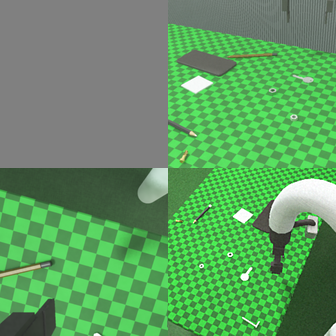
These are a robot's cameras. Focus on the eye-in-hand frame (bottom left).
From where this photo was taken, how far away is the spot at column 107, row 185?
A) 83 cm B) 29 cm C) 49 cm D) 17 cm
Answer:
A
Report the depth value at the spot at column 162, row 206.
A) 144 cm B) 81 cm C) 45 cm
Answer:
B
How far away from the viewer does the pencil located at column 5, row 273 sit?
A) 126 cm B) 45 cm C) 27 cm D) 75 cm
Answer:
C
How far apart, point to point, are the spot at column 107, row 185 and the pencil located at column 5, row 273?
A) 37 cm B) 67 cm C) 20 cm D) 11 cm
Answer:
B
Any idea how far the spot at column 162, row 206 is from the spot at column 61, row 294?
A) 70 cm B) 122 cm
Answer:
A
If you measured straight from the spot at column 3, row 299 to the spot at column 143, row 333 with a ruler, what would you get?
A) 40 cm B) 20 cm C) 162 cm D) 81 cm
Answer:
B
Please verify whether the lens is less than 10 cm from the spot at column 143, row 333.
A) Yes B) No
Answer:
B
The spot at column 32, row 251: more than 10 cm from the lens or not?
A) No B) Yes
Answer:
B
